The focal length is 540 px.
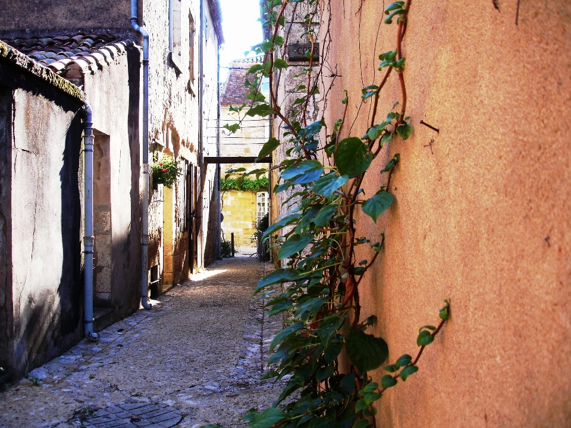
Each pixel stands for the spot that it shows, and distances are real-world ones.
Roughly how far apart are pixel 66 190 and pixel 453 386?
4444 mm

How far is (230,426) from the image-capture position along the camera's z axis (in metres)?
2.95

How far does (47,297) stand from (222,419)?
204 centimetres

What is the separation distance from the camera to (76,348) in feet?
15.8

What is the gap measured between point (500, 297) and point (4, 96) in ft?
12.6

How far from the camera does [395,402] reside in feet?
4.76

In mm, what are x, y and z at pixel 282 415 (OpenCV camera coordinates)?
(-8, 634, 1699)

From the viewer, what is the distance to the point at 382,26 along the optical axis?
167 cm

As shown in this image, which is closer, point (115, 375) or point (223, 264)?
point (115, 375)

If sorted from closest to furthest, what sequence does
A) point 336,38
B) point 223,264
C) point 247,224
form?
point 336,38
point 223,264
point 247,224

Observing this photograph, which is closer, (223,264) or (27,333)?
(27,333)

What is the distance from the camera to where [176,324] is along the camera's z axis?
5984 millimetres

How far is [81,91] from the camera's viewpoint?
199 inches

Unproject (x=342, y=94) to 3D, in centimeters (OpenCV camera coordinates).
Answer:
(29, -61, 275)

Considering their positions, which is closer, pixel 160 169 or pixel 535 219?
pixel 535 219

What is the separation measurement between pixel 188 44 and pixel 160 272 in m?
5.46

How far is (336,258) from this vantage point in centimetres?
201

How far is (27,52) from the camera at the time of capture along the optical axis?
248 inches

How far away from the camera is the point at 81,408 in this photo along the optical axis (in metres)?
3.30

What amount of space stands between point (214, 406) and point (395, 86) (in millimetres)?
2486

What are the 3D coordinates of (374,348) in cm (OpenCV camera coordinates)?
(24, 37, 148)

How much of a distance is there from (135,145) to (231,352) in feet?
11.9

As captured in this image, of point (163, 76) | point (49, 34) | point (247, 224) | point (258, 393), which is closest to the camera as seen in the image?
point (258, 393)
